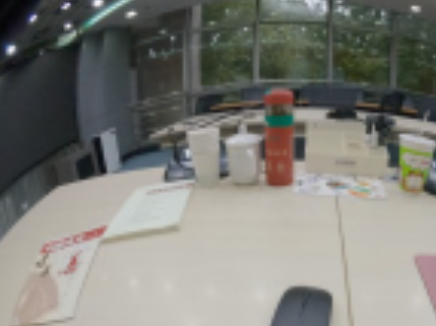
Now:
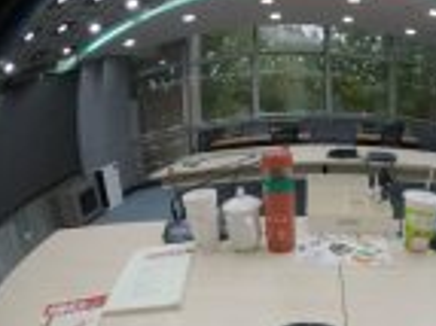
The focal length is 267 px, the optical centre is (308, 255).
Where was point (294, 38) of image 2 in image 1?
[297, 9]
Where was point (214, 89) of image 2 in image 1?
[214, 59]
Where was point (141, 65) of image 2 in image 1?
[142, 35]
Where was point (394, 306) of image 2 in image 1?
[390, 230]
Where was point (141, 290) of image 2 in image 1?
[140, 218]
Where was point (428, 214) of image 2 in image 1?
[422, 154]
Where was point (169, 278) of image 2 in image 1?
[168, 206]
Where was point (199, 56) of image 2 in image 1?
[200, 25]
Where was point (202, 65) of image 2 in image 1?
[203, 33]
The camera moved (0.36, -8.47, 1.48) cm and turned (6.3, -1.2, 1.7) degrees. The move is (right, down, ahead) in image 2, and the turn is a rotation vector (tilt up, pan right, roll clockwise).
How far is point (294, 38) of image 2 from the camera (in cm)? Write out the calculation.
Match in image 1: (297, 9)
Lens distortion: too large to triangulate
Estimated depth ≈ 386.5 cm
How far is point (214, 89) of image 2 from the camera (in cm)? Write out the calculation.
Match in image 1: (214, 59)
Lens distortion: too large to triangulate
Estimated depth ≈ 431.5 cm
